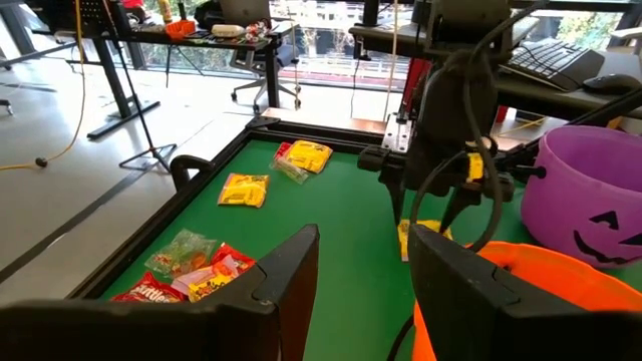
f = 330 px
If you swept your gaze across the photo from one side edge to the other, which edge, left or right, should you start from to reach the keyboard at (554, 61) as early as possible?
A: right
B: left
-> A
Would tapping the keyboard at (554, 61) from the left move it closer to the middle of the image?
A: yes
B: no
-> B
